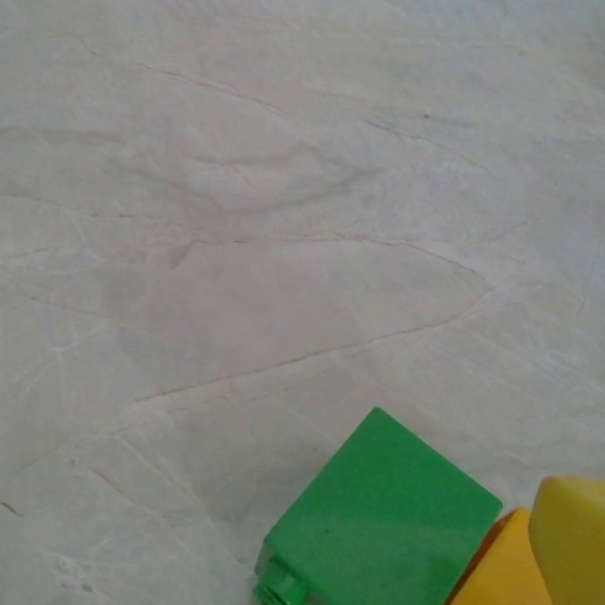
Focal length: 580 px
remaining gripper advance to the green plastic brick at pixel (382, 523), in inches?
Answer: 0.5 in.
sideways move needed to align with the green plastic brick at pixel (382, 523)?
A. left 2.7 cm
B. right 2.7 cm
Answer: B
